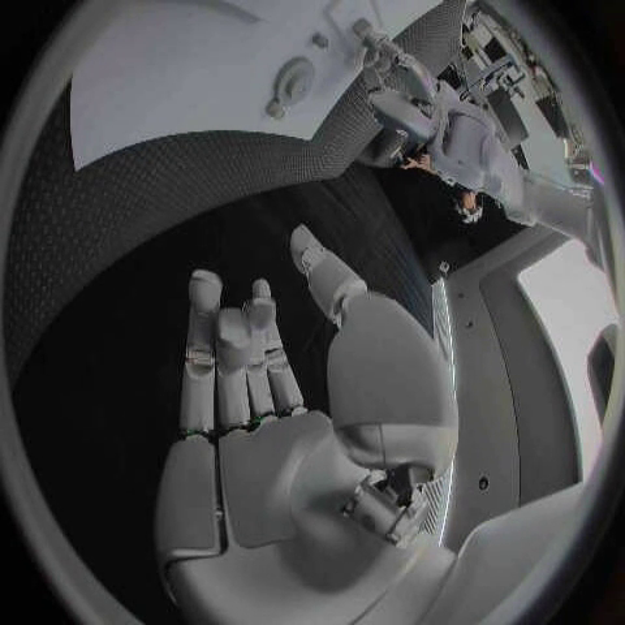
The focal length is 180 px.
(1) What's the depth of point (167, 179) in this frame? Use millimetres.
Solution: 148 mm
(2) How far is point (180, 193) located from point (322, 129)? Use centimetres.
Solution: 31.3 cm
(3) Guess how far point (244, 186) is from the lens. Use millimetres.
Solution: 299 mm
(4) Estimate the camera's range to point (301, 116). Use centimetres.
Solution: 23.4 cm
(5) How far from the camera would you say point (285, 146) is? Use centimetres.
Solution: 28.5 cm
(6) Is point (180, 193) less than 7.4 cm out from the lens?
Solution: nope
